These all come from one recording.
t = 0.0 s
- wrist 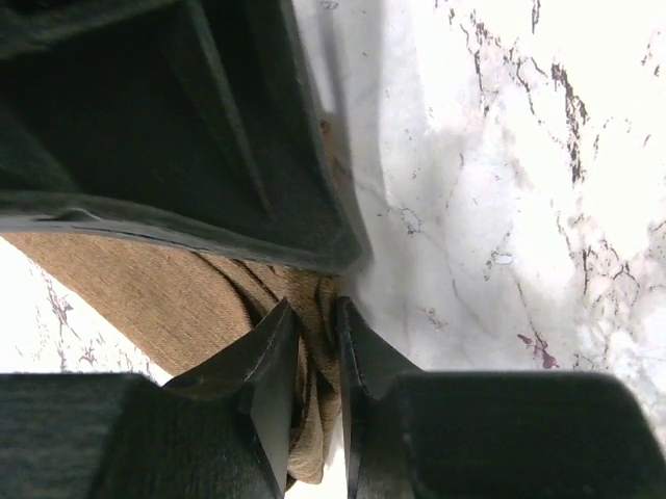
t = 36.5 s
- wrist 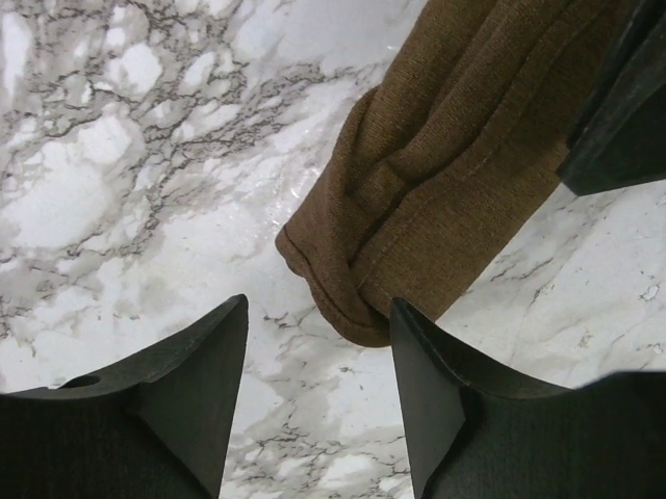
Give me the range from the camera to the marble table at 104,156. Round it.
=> 22 cm.
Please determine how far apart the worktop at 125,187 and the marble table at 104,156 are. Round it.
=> 2 cm.
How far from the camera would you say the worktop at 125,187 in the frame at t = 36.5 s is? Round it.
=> 23 cm.
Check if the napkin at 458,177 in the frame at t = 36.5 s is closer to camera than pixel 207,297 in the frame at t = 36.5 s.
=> Yes.
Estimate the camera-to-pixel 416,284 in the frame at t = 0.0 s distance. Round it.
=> 14 cm.
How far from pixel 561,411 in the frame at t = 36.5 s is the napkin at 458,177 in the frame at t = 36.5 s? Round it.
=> 13 cm.
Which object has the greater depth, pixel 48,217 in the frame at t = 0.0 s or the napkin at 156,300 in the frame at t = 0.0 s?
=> The napkin at 156,300 in the frame at t = 0.0 s.
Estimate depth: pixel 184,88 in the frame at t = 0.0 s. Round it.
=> 9 cm.
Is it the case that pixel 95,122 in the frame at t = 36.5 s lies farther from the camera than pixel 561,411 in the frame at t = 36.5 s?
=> Yes.
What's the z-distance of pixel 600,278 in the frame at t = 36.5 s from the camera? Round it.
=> 19 cm.
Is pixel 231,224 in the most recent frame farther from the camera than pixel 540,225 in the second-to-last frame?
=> Yes.
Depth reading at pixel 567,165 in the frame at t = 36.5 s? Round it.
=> 12 cm.
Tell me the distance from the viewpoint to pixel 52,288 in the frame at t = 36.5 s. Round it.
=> 26 cm.
